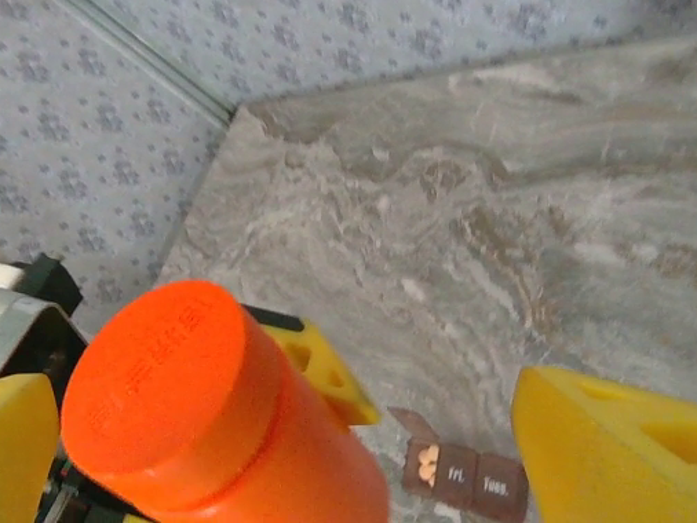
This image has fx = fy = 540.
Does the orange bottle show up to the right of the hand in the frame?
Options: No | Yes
No

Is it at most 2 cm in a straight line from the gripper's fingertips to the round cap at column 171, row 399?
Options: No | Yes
No

